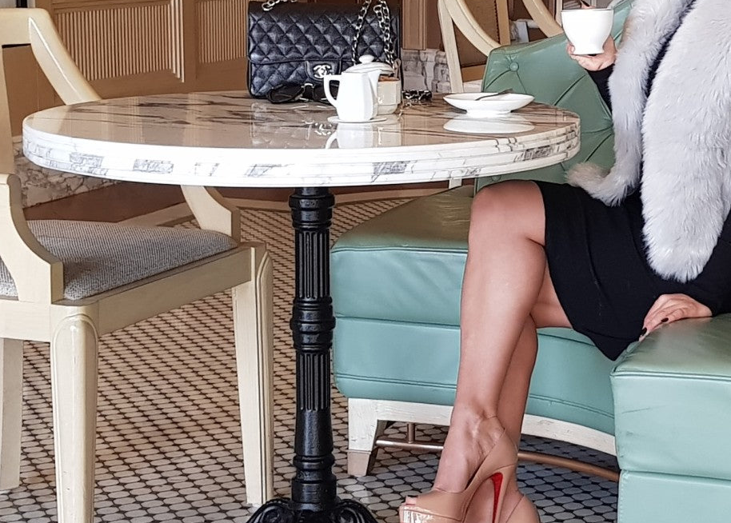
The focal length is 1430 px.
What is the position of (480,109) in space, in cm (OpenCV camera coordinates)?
(19, -24, 230)

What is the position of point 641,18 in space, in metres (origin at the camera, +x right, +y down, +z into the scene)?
(0.49, -0.43, 2.52)

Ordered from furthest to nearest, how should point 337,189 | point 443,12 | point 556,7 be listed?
point 556,7
point 337,189
point 443,12

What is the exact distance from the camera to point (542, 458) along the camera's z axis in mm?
2950

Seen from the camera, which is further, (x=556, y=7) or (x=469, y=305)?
(x=556, y=7)

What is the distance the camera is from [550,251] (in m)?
2.36

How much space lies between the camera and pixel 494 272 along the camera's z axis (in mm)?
2323

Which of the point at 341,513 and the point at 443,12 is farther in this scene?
the point at 443,12

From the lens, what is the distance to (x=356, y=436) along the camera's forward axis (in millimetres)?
2960

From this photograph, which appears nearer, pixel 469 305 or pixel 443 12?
pixel 469 305

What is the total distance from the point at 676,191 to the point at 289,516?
0.85 m

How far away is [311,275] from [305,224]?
4.0 inches

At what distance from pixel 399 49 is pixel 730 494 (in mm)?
952

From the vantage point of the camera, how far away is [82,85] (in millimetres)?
2854

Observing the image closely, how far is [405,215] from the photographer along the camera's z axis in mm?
3064

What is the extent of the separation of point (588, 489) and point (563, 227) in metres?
0.76

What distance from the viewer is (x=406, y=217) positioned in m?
3.04

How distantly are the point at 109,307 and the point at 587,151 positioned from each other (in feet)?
4.22

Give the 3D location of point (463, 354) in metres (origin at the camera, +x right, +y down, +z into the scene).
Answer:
(0.16, 0.15, 2.33)

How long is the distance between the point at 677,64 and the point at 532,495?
0.97 m

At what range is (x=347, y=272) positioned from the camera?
2879mm

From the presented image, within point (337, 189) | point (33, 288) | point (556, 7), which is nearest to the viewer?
point (33, 288)

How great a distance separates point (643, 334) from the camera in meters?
2.32
